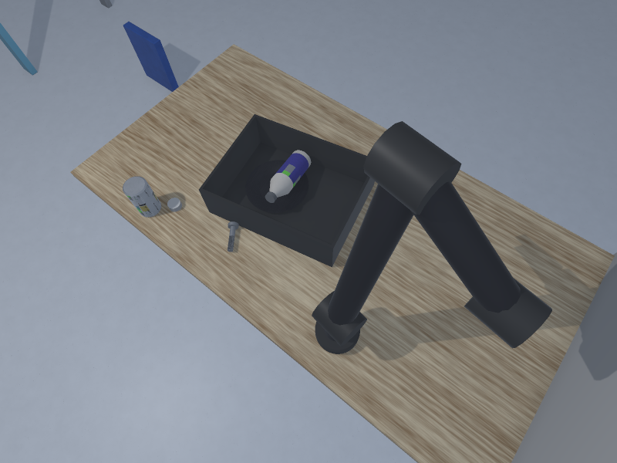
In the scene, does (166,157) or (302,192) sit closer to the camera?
(302,192)

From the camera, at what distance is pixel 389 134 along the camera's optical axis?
508mm

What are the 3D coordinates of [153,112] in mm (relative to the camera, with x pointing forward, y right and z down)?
(1387, -533, -409)

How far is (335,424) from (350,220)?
959 millimetres

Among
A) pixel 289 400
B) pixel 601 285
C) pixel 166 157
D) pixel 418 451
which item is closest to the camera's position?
pixel 418 451

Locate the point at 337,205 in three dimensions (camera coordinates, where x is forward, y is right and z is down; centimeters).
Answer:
(119.2, 8.5, -7.6)

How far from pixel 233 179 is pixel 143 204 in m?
0.269

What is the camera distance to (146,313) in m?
1.839

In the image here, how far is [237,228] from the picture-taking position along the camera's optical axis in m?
1.157

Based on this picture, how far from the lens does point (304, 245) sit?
1066 millimetres

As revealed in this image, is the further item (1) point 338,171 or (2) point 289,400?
(2) point 289,400

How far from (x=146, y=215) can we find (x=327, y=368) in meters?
0.671

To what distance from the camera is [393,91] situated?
2.439 m

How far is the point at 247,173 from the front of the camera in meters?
1.255

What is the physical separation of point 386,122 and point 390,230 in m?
1.877

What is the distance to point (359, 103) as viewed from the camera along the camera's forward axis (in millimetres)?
2403

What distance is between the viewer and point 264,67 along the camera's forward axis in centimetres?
147.5
